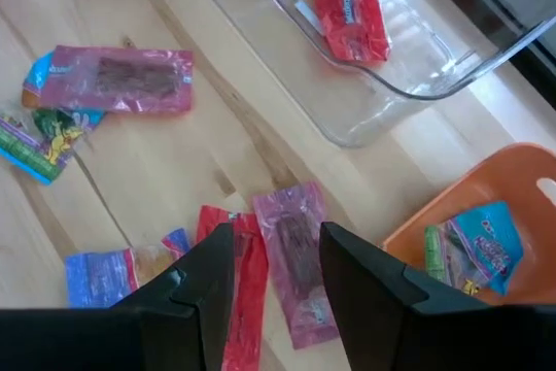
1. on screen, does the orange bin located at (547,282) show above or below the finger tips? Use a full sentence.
In the picture, the orange bin located at (547,282) is below the finger tips.
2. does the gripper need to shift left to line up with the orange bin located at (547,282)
No.
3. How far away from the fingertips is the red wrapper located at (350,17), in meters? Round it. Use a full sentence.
Distance from the claw tips to the red wrapper located at (350,17) is estimated at 0.25 m.
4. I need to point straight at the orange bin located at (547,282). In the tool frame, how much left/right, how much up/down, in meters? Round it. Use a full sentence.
The sideways and vertical offset from the gripper's axis to the orange bin located at (547,282) is 0.20 m right and 0.09 m down.
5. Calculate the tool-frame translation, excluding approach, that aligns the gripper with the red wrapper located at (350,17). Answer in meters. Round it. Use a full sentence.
To center the red wrapper located at (350,17) on the tool axis, the gripper moves 0.07 m right and 0.09 m up.
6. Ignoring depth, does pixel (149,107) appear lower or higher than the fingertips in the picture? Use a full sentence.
Pixel (149,107) is higher in the picture.
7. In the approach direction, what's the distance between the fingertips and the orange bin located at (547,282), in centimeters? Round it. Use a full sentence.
The orange bin located at (547,282) lies ahead of the gripper tips, along the gripper axis, by 10 cm.
